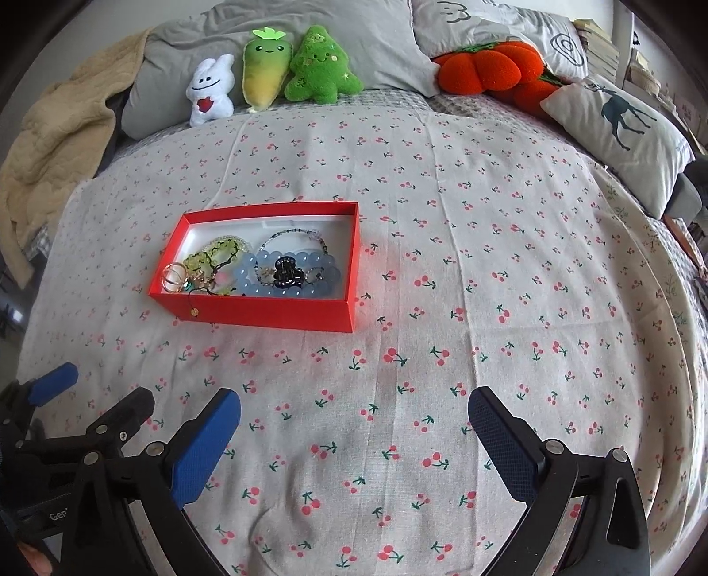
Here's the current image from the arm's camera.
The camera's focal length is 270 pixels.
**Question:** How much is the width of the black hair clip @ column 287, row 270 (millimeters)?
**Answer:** Around 22 mm, I'd say.

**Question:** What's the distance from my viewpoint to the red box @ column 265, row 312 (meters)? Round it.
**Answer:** Looks like 0.20 m.

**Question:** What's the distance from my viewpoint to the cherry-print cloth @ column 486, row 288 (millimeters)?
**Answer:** 231 mm.

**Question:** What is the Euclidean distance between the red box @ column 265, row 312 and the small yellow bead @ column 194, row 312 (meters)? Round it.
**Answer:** Looks like 0.08 m.

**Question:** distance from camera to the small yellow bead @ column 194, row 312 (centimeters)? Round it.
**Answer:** Roughly 21 cm.

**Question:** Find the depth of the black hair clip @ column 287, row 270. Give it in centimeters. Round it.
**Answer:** The depth is 19 cm.

